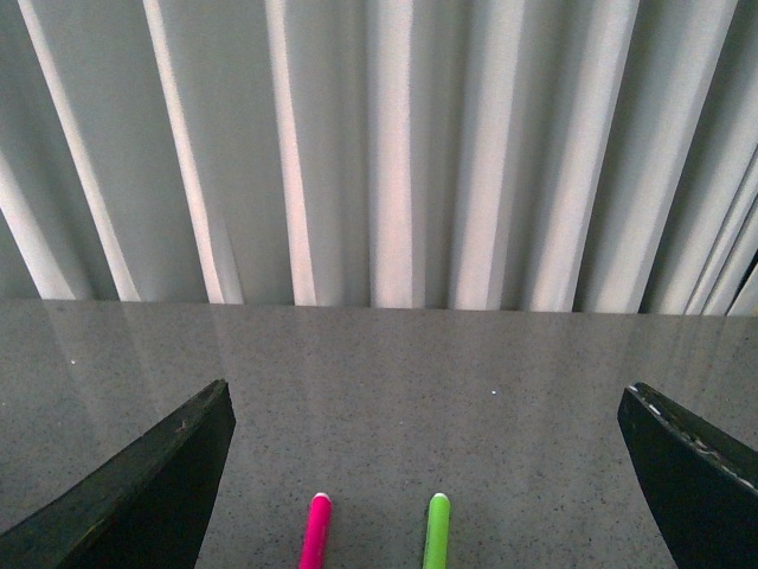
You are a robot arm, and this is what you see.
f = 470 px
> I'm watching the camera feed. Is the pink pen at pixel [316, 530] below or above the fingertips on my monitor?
The pink pen at pixel [316, 530] appears below the fingertips in the photo.
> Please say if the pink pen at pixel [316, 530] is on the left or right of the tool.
For the pink pen at pixel [316, 530], it's left.
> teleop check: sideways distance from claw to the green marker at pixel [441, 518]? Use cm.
4 centimetres to the right.
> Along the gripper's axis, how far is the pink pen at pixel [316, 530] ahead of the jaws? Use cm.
Close to 14 centimetres.
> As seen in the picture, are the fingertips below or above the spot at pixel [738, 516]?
The fingertips appear above the spot at pixel [738, 516] in the picture.
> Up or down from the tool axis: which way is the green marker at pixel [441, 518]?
You'd move down.
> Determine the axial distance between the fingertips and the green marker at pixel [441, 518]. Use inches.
About 6 inches, forward only.
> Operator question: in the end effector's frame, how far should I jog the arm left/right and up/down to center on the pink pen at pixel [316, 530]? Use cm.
It's 6 centimetres to the left and 27 centimetres down in the gripper's frame.
